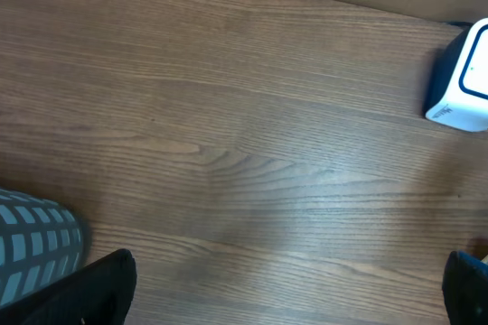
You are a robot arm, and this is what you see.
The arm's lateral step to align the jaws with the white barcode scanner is 0.25 meters right.
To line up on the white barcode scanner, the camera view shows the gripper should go up.
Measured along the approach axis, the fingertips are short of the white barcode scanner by 0.31 meters.
